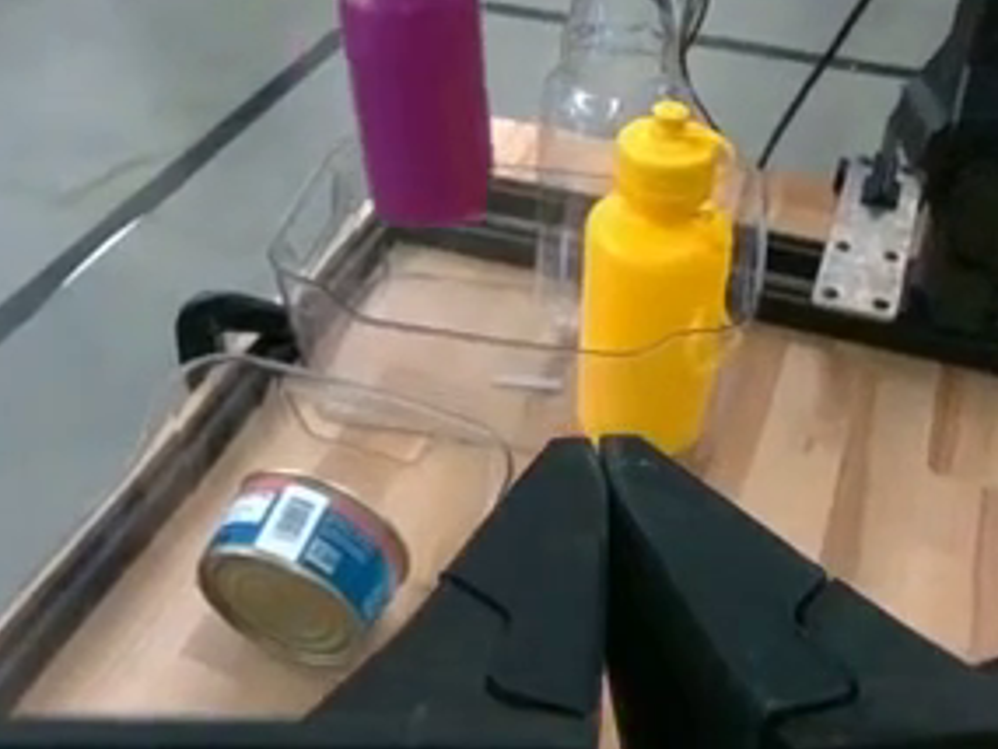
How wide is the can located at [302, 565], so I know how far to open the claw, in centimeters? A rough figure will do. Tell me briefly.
About 8 centimeters across.
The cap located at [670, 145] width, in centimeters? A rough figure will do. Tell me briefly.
It's about 5 centimeters across.
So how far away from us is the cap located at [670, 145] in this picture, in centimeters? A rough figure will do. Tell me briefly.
About 52 centimeters from the camera.
